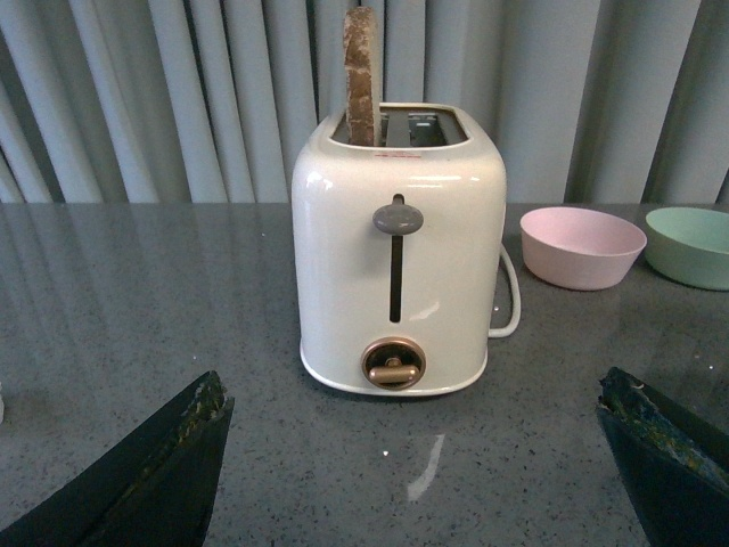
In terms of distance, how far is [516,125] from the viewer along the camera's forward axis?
1.952 feet

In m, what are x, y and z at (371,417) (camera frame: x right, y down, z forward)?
(0.005, 0.089, 0.294)

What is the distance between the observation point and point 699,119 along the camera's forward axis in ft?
1.89

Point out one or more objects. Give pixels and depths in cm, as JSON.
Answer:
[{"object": "cream toaster", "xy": [395, 245], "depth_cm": 23.8}]

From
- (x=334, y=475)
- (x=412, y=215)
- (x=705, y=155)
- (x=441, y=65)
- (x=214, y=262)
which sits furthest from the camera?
(x=705, y=155)

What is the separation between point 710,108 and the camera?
56.7cm

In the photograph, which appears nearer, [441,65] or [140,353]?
[140,353]

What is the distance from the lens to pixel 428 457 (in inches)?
10.49

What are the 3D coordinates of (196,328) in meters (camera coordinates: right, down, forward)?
(-0.141, 0.041, 0.382)

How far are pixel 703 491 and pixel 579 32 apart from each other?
1.903 ft

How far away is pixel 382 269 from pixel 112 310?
28.8 centimetres

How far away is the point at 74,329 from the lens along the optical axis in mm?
383

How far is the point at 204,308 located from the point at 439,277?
0.24 meters

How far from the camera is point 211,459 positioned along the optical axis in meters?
0.09

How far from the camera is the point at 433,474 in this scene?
0.841 ft

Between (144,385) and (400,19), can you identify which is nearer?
(144,385)

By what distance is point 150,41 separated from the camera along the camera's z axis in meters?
0.56

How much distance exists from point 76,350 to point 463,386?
301 millimetres
